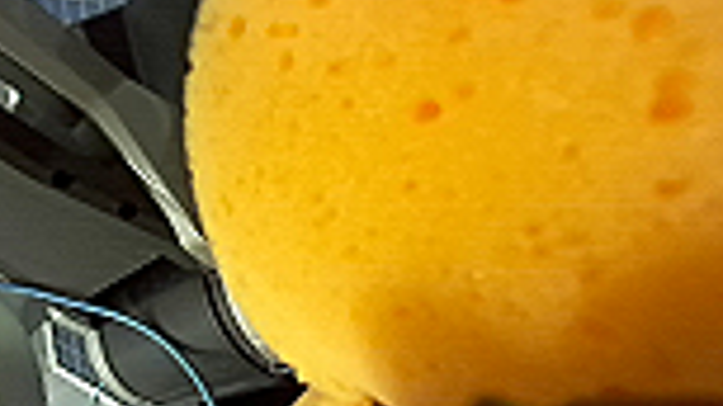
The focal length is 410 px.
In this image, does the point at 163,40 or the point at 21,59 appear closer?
the point at 21,59

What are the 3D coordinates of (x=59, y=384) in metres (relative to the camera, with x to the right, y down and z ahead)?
(-0.896, 0.539, 1.199)

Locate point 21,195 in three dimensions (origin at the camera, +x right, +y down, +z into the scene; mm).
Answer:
(-158, -3, 189)

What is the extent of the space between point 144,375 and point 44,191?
0.463 ft

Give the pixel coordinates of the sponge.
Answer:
[479,181]

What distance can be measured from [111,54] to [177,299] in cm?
30.0

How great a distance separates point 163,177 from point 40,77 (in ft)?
0.238

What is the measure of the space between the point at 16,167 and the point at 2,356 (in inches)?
18.42

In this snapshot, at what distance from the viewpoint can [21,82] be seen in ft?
0.638

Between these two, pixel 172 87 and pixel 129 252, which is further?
pixel 172 87

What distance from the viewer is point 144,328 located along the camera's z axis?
0.788 ft

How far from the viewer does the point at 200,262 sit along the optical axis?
0.210 meters

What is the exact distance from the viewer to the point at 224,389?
25.2 cm

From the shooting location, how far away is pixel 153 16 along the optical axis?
1.300 ft

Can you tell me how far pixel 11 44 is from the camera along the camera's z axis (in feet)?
0.611

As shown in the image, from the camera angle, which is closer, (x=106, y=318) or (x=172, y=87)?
(x=106, y=318)

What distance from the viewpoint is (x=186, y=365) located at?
0.761 ft

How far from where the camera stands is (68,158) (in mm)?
189
